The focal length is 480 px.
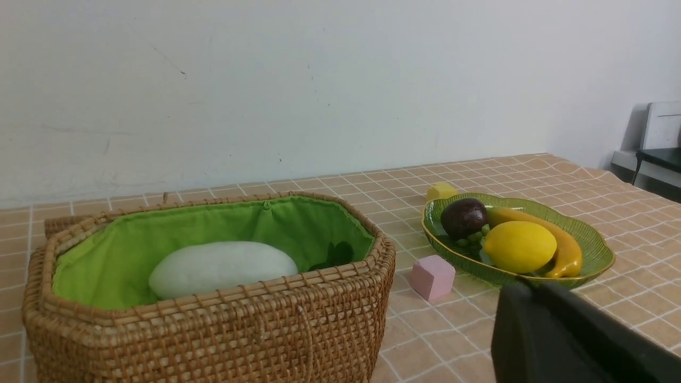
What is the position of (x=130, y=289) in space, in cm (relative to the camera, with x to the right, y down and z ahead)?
(-18.6, 8.0, 41.9)

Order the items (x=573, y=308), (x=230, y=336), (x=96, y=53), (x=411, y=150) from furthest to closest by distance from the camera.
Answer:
(x=411, y=150) > (x=96, y=53) > (x=230, y=336) > (x=573, y=308)

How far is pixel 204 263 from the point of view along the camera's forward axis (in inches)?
16.12

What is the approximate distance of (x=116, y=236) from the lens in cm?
39.7

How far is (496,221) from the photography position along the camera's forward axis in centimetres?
66.7

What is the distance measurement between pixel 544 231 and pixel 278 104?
0.441m

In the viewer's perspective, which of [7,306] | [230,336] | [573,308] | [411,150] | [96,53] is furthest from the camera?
[411,150]

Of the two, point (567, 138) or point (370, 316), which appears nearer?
point (370, 316)

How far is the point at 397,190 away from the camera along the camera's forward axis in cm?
84.6

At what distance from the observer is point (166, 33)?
0.659 m

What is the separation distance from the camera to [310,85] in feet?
2.584

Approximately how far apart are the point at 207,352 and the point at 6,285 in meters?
0.323

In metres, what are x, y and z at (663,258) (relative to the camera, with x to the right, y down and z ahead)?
(0.459, 0.088, 0.693)

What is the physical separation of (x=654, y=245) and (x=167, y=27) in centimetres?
77.6

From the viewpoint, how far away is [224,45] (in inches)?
27.57

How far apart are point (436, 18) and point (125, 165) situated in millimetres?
562

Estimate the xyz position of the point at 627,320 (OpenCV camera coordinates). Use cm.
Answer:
(31.5, 13.7, 53.8)

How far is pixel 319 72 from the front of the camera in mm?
784

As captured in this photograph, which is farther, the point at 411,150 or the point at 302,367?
the point at 411,150

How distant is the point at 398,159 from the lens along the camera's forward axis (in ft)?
3.073

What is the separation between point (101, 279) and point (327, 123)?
515mm

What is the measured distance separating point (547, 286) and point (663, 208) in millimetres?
944

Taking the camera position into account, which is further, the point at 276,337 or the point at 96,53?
the point at 96,53
